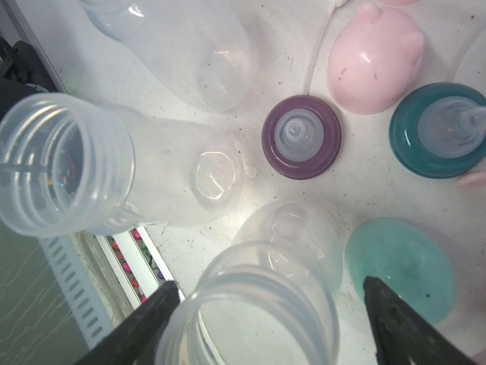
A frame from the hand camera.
### Relative to the TCP, is the mint cap seen at (398,263) off to the right? Reply YES or NO.
YES

### The distance from the gripper fingertips to the teal collar seen at (442,130) is what? A rough figure will do.
Roughly 15 cm

### What's the approach distance from the fingertips to the mint cap seen at (398,263)? A rough figure will do.
Roughly 3 cm

